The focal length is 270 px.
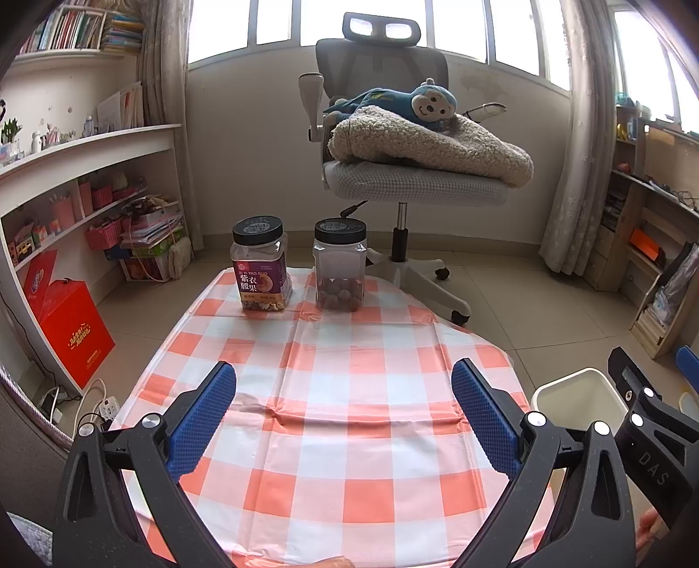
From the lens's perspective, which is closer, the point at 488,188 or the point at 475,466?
the point at 475,466

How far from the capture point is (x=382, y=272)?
918mm

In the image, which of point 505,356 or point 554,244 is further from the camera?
point 554,244

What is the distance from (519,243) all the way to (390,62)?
1202mm

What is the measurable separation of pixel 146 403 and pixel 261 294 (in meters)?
0.295

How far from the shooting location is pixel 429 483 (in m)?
0.241

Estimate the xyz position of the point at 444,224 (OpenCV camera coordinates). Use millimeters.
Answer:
(537, -345, 1341)

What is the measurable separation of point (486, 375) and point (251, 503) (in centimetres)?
38.1

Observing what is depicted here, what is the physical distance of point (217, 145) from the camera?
1113 millimetres

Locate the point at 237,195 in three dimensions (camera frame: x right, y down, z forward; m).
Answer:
(-0.556, -0.490, 1.263)

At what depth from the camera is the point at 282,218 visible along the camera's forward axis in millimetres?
1345

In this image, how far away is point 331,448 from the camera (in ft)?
0.947

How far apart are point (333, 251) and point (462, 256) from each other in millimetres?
1117

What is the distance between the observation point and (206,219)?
1.326m

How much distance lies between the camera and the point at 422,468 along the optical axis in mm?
259

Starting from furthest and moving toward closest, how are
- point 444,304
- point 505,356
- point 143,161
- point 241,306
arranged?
point 143,161 → point 444,304 → point 241,306 → point 505,356

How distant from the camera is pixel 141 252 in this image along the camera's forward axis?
1.011 metres

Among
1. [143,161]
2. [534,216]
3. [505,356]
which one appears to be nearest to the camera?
[505,356]

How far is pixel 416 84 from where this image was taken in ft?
2.609

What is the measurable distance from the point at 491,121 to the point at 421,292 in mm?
998

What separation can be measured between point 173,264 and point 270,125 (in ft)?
2.682

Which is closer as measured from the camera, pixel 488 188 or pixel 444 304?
pixel 488 188

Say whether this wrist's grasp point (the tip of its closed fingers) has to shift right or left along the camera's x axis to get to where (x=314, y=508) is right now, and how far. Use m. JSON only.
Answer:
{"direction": "left", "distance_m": 0.032}

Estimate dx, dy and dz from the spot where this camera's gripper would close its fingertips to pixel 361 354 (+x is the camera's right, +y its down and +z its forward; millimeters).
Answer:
(29, 70, 296)

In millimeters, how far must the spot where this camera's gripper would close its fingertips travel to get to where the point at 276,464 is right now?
234

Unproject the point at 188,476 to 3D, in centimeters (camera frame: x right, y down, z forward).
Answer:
(-19.2, 23.1, 23.0)

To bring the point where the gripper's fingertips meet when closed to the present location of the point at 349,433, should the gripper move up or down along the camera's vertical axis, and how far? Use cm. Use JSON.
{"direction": "down", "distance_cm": 14.7}
